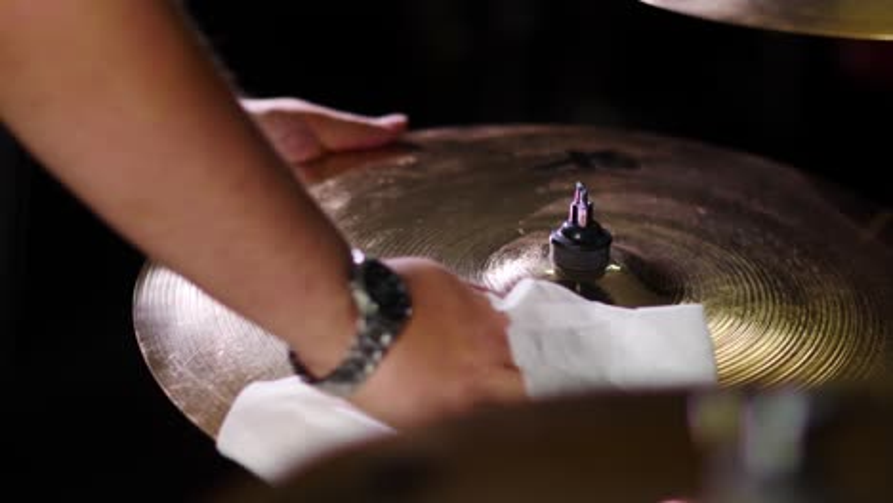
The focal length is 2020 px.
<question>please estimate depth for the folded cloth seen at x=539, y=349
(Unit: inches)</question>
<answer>It's 45.8 in away.</answer>
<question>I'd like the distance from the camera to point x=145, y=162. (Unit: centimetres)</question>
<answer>109.2 cm or so.</answer>
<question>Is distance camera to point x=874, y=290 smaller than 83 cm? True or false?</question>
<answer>false</answer>
